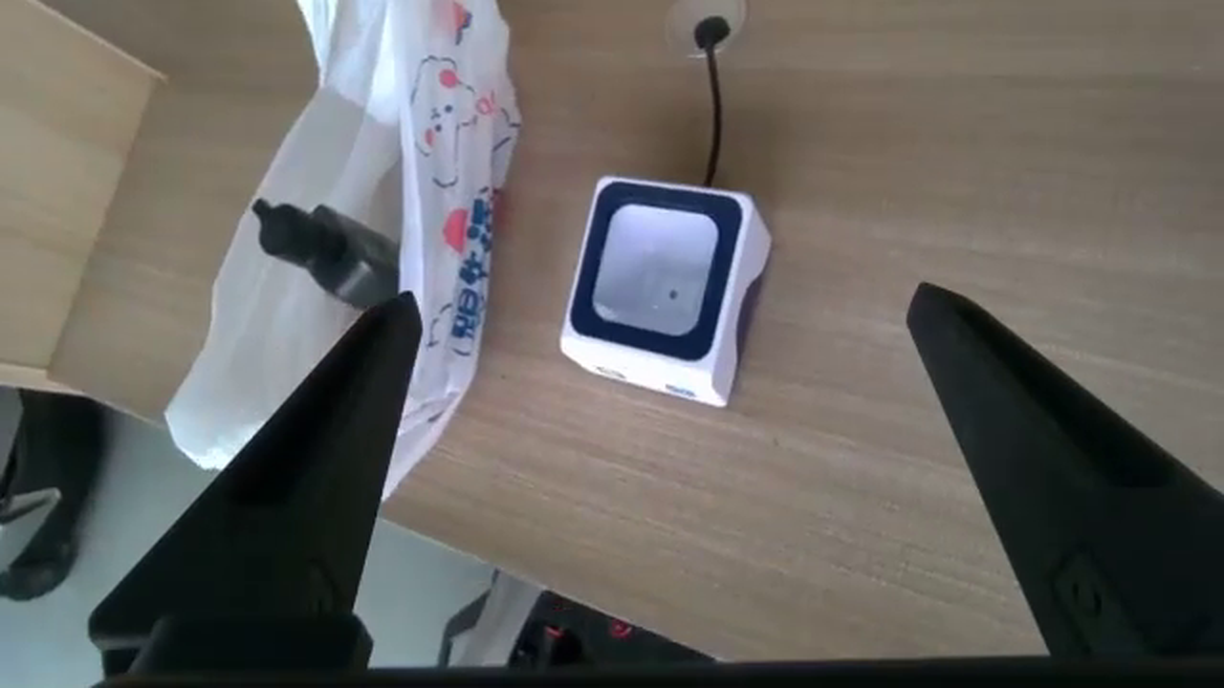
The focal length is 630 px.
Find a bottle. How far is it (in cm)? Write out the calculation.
Location: (316, 239)
Endpoints: (311, 274), (343, 216)
Size in pixels = √((343 − 311)² + (274 − 216)²) = 66 px
Physical size ≈ 4.1 cm
Distance = focal length × physical size ÷ size in pixels = 630 × 4.1 ÷ 66 = 39.1 cm
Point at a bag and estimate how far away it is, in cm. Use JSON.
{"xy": [354, 151], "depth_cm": 49.1}
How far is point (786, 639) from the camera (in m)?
0.338
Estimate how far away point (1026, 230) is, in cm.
34.9
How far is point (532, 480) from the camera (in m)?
0.411
